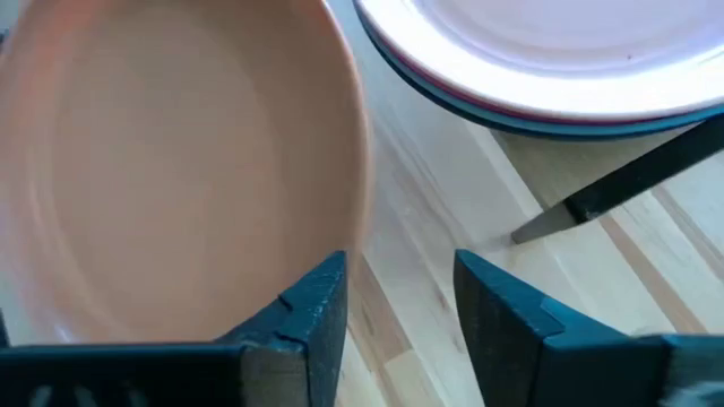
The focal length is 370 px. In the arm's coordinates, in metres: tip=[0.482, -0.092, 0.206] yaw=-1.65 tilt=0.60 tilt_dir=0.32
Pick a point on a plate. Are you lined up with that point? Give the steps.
Plate: pixel (250, 129)
Spot straight below the gripper: (446, 270)
Gap right in the image: about -0.071 m
Gap up in the image: about 0.059 m
Image right, in the arm's axes = (cos(yaw), sin(yaw)) = (cos(-1.65), sin(-1.65)) = (-0.079, -0.997)
Image up, in the arm's axes = (-sin(yaw), cos(yaw)) = (0.997, -0.079)
Move = gap right * image right + gap up * image up = -0.071 * (-0.079, -0.997) + 0.059 * (0.997, -0.079) = (0.064, 0.066) m
Target = tip + move = (0.482, -0.092) + (0.064, 0.066) = (0.546, -0.026) m
Length of the move = sqrt(0.064^2 + 0.066^2) = 0.092 m
Lined up (within 0.02 m)? 0.092 >= 0.02, so no
